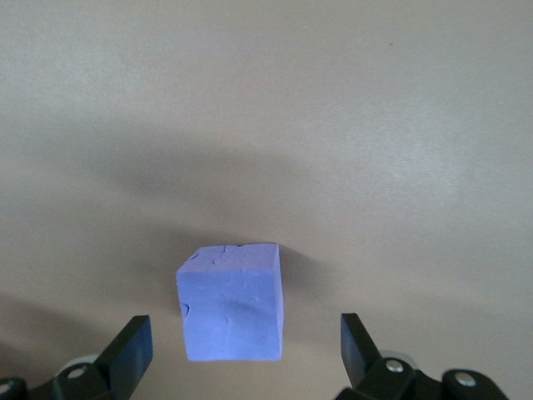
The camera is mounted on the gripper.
[INFO] left-right and up-down from the tool axis to the purple cube seen at column 230, row 292: 0.5 in to the left, 0.1 in up
[INFO] fingers to the purple cube seen at column 230, row 292 forward along the gripper's axis: 1.0 in
